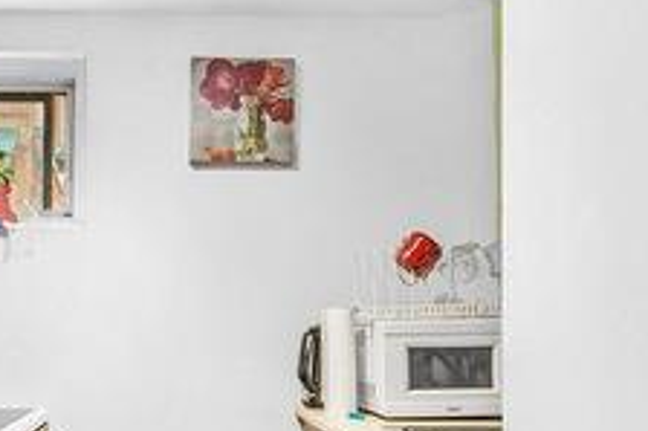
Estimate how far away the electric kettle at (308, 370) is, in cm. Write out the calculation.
Opposite edges: (309, 326), (308, 406)
True span ≈ 25.1 cm
Span in the image = √((309 - 308)² + (406 - 326)²) = 80 px
Focal length ≈ 1040 px
Depth = focal length · true span / span in the image = 1040 · 25.1 / 80 = 326.3 cm
